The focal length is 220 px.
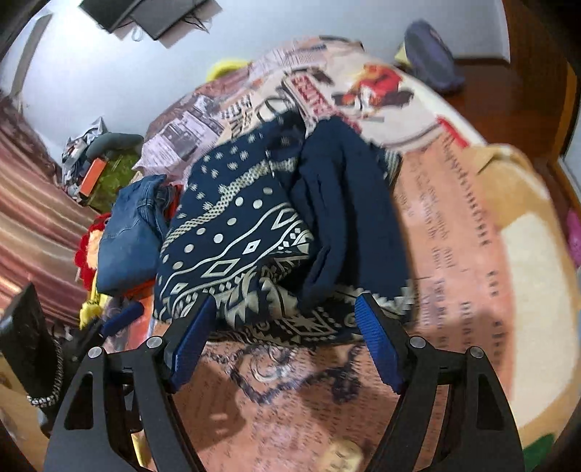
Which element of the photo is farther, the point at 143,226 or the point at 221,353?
the point at 143,226

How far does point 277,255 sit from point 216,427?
166 millimetres

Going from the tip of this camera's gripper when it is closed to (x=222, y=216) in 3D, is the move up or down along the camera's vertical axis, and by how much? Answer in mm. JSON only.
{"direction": "up", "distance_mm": 54}

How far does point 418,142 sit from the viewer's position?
0.22 metres

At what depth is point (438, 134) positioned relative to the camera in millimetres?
206

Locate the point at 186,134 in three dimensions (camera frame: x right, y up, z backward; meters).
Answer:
(-0.255, 0.275, -0.503)

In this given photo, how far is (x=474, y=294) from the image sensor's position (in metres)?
0.12

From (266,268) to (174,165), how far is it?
0.50 meters

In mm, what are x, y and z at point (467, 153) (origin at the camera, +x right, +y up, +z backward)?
(191, 90, -165)

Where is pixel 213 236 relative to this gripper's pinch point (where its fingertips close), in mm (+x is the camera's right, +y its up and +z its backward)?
(-54, 39, -33)

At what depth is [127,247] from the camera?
34.7 cm

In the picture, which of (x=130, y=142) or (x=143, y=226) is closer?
(x=143, y=226)

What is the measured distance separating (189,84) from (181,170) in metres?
0.99

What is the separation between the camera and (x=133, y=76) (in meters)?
0.87

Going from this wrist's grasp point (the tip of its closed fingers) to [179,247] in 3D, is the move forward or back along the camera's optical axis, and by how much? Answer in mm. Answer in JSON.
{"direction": "forward", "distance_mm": 36}

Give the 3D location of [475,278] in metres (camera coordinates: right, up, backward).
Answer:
(0.149, -0.030, -0.127)

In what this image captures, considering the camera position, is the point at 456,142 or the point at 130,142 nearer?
the point at 456,142

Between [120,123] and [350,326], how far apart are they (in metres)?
1.84

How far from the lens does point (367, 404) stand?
0.12m

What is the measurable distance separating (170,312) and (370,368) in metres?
0.15

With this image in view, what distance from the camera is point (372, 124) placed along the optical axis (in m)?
0.27

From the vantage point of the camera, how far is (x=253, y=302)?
11.6cm

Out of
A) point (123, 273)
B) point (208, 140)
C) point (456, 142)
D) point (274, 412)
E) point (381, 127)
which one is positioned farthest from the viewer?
point (208, 140)

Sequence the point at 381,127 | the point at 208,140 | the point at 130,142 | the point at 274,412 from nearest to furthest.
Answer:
the point at 274,412 < the point at 381,127 < the point at 208,140 < the point at 130,142

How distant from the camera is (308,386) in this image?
140mm

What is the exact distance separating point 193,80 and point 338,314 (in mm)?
1455

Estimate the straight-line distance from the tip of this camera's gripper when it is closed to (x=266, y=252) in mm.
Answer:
32
